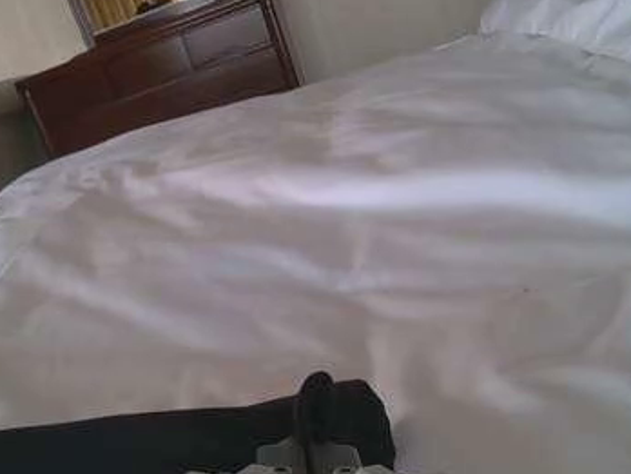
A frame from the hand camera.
- Along the viewing direction, how far away is pixel column 202, row 104? Give it in meters. Digits only.
= 3.03
- Could you estimate how far pixel column 517, row 291 is from the camera? Give it in meters. Digits only.
= 0.37
- Do you think pixel column 448, row 389 or pixel column 9, row 2 is closer to the camera?
= pixel column 448, row 389
- Depth reading at pixel column 69, row 146? Give it in meters. Digits only.
= 3.09
